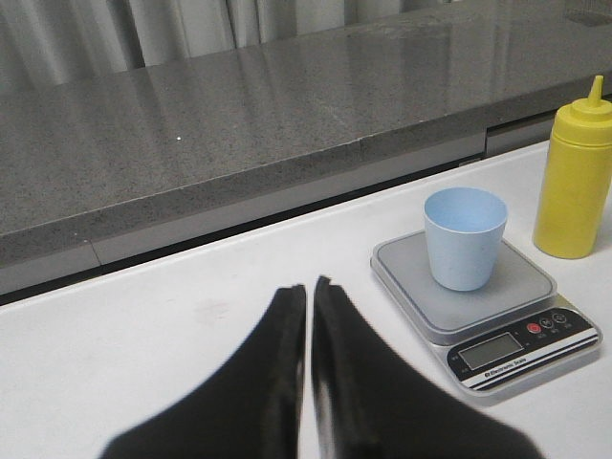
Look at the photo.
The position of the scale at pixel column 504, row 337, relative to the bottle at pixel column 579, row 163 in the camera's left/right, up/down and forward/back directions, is 8.7 cm to the left, 16.3 cm down and 3.3 cm back.
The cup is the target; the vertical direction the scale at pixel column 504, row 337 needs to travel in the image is up.
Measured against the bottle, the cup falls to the left in the image.
